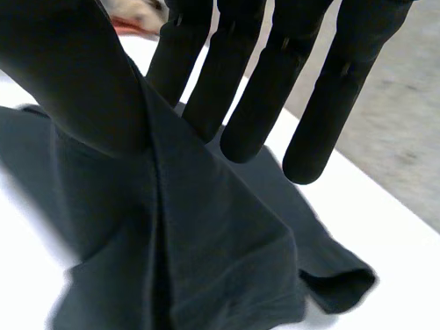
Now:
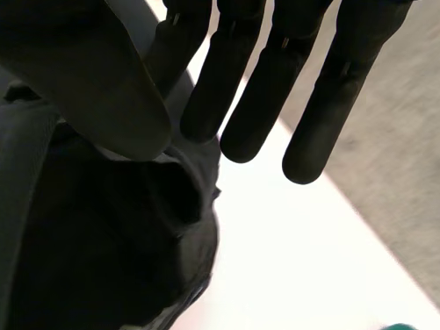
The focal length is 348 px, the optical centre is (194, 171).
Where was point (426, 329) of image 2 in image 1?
out of view
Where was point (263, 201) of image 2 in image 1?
[345, 230]
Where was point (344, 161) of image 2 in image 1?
[417, 181]
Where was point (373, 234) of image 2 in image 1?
out of view
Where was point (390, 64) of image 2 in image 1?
out of view
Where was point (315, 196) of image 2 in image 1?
[395, 220]
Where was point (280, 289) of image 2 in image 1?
[388, 319]
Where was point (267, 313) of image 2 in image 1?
out of view
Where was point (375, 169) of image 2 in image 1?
out of view
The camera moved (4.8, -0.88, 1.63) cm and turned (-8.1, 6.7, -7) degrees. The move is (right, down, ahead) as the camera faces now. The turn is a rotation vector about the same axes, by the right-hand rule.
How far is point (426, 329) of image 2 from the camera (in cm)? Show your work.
Match in image 1: out of view, so can't triangulate
Depth by eye ≈ 53.7 cm
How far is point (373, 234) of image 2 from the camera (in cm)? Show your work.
Match in image 1: out of view, so can't triangulate
Depth by eye ≈ 62.9 cm
